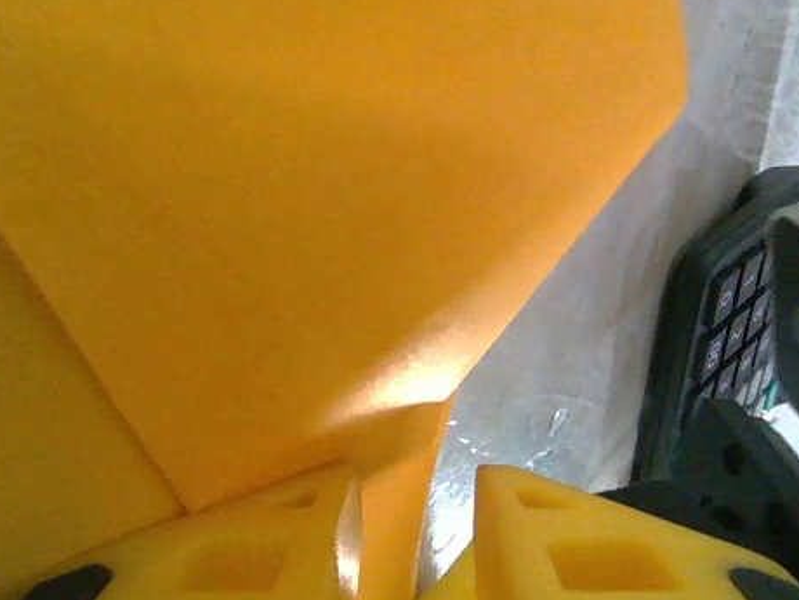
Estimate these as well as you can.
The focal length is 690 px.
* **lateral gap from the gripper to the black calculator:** right 9.5 centimetres
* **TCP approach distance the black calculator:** 11.3 centimetres
